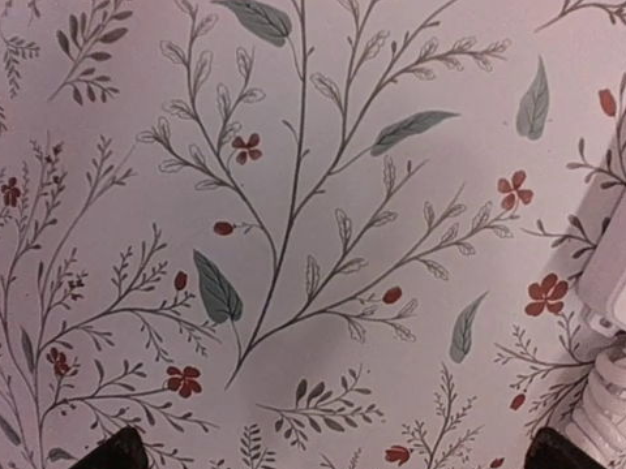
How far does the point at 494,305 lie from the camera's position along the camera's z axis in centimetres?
16.6

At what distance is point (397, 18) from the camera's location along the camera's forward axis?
0.488 ft

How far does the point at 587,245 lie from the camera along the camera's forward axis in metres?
0.16

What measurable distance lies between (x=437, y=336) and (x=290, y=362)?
0.204 ft

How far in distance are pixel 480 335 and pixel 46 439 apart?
0.25 meters

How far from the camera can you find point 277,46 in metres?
0.16

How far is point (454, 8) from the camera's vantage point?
0.474 ft

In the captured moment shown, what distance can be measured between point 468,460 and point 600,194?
0.438 feet

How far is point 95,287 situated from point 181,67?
10.6cm

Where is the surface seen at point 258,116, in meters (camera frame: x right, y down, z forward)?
(-0.021, -0.044, 0.163)

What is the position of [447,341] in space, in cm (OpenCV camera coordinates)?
(5.5, 4.4, 17.2)

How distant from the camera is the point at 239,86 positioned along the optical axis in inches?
6.38

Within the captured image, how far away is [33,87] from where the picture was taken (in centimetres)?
17.4

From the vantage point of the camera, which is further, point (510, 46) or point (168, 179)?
point (168, 179)

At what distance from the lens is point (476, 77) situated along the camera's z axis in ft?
0.49

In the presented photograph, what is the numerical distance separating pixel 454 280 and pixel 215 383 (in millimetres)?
113

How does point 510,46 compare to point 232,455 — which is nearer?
point 510,46

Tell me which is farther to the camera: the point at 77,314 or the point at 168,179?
the point at 77,314

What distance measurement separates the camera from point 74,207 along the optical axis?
183 millimetres

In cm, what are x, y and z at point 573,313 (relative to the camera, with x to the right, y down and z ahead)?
(10.8, 3.3, 16.2)

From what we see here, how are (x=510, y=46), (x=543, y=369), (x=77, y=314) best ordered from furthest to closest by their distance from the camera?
(x=77, y=314), (x=543, y=369), (x=510, y=46)

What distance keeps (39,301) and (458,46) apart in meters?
0.22

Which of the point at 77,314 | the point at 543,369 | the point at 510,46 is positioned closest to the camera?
the point at 510,46
